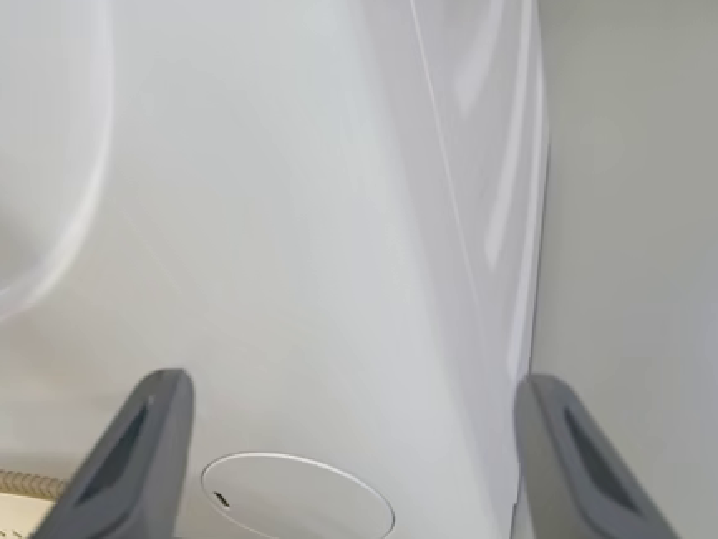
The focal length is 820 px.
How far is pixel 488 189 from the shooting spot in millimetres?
408

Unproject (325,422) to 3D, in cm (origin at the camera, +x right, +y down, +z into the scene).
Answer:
(-1.5, 7.1, 38.1)

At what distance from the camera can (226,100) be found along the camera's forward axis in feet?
0.828

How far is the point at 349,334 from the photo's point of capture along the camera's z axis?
0.327 metres

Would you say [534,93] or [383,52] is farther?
[534,93]

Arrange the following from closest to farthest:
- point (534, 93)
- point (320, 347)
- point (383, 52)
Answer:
1. point (383, 52)
2. point (320, 347)
3. point (534, 93)

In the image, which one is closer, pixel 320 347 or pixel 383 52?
pixel 383 52

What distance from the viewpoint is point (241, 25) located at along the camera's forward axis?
231 millimetres

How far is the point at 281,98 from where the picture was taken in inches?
9.74

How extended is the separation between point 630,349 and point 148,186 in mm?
384

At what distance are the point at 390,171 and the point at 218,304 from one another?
106 mm

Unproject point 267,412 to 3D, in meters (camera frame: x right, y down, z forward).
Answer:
(-0.042, 0.067, 0.384)

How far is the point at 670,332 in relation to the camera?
55.9 cm

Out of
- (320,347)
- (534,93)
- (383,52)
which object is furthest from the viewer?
(534,93)

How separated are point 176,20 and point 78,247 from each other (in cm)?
12.1

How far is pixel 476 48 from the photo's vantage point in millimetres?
380

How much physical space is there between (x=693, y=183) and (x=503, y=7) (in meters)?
0.283

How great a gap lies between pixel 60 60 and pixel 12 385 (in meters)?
0.203

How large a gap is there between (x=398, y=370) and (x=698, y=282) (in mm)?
331

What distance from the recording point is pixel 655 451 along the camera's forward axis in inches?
19.68

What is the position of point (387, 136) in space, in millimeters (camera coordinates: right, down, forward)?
(9, -42, 254)

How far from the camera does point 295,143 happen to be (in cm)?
25.9
